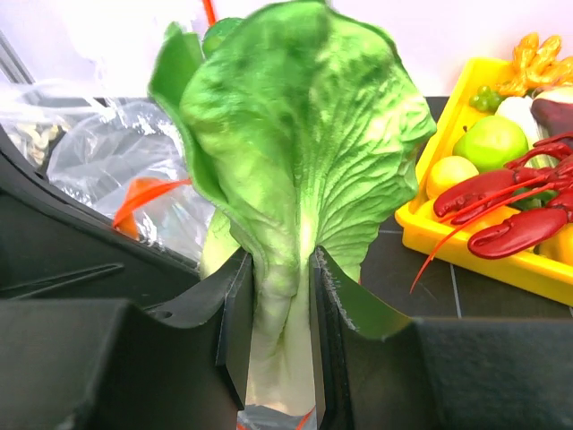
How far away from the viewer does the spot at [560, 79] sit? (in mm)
469 mm.

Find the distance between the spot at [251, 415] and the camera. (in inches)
11.8 in.

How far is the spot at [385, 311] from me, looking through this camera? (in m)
0.081 m.

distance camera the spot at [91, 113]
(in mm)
588 mm.

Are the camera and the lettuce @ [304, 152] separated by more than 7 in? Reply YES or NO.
NO.

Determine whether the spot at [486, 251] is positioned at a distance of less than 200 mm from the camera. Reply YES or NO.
NO.

